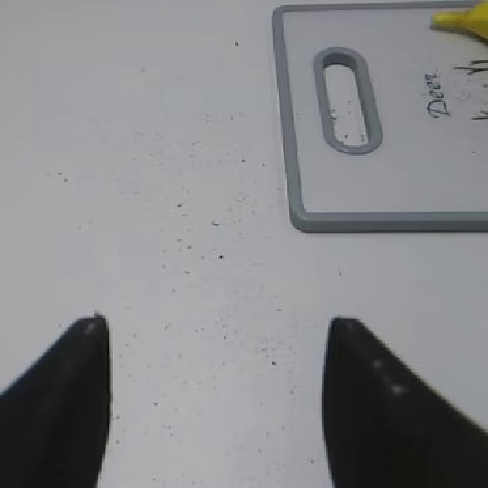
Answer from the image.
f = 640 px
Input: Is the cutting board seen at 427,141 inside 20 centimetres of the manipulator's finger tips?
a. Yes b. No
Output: b. No
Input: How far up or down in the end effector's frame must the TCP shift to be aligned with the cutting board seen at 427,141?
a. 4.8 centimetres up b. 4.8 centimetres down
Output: b. 4.8 centimetres down
